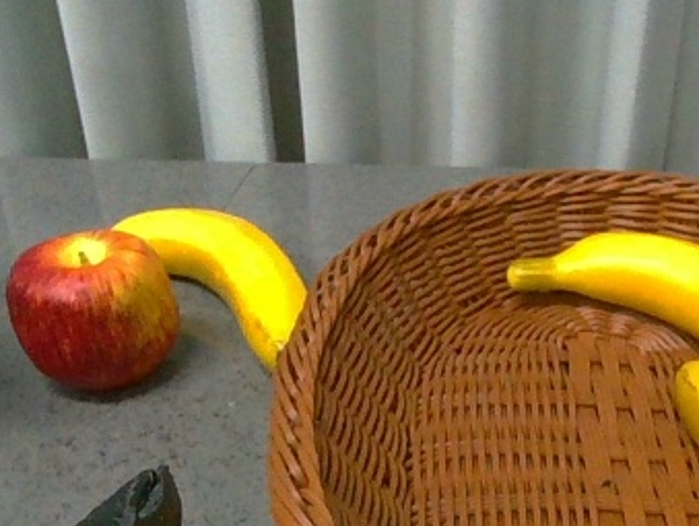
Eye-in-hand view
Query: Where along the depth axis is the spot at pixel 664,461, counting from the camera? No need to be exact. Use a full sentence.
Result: From the lens, the spot at pixel 664,461 is about 12 inches away.
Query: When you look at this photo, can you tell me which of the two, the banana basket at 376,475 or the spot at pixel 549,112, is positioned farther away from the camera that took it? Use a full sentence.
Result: Between the spot at pixel 549,112 and the banana basket at 376,475, the one that lies farther from the camera is the spot at pixel 549,112.
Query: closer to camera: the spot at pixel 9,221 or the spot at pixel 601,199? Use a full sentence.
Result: Depth-wise, of the spot at pixel 9,221 and the spot at pixel 601,199, the nearer is the spot at pixel 601,199.
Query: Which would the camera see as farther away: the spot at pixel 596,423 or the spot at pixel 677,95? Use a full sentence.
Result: Depth comparison of the spot at pixel 596,423 and the spot at pixel 677,95: the farther is the spot at pixel 677,95.
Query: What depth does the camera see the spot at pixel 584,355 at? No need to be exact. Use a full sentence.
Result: The distance from the camera to the spot at pixel 584,355 is 15 inches.
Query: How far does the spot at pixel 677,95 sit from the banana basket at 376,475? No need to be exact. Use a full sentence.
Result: The distance from the banana basket at 376,475 to the spot at pixel 677,95 is 18 inches.
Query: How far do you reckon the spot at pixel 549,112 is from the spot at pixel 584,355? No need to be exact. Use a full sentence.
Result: The 3D distance between the spot at pixel 549,112 and the spot at pixel 584,355 comes to 13 inches.
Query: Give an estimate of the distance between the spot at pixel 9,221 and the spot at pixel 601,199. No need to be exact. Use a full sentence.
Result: In the real scene, the spot at pixel 9,221 and the spot at pixel 601,199 are separated by 15 inches, point to point.
